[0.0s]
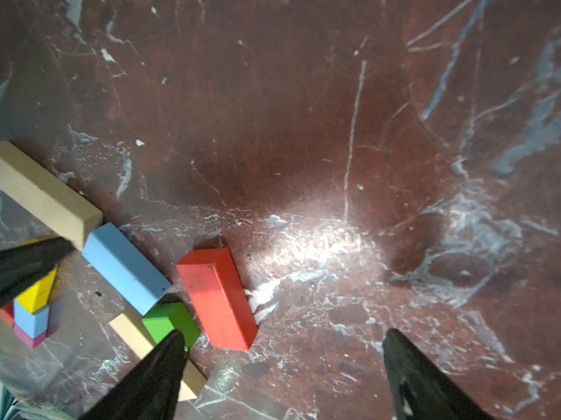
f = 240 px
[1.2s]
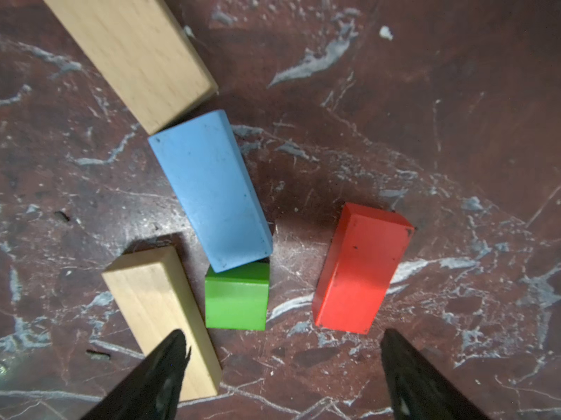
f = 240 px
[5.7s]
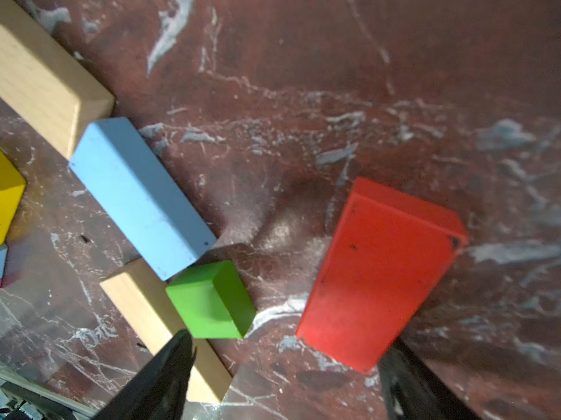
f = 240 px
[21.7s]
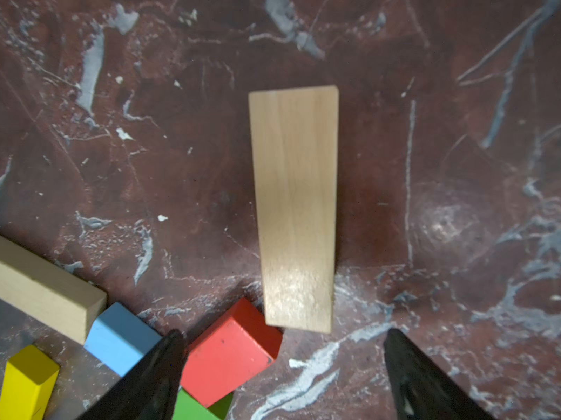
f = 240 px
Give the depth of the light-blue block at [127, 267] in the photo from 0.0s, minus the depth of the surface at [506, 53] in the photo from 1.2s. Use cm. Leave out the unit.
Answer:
6.6
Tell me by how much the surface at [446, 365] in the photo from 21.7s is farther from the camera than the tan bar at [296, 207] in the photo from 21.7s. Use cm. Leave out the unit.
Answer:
2.2
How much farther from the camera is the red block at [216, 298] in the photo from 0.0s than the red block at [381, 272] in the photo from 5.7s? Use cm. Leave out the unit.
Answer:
6.9
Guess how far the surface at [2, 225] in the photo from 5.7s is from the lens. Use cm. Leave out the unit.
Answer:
16.4
